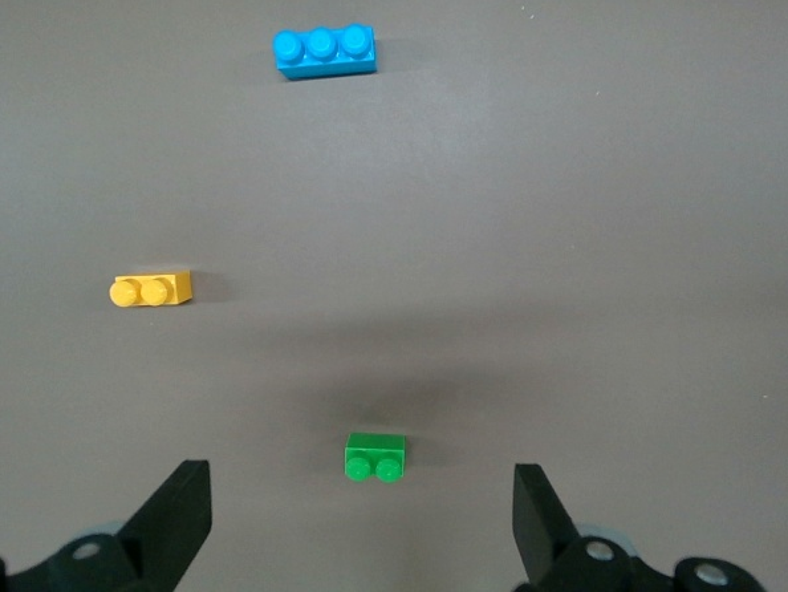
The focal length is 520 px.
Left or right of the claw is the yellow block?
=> Left
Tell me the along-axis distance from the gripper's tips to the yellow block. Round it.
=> 14 inches
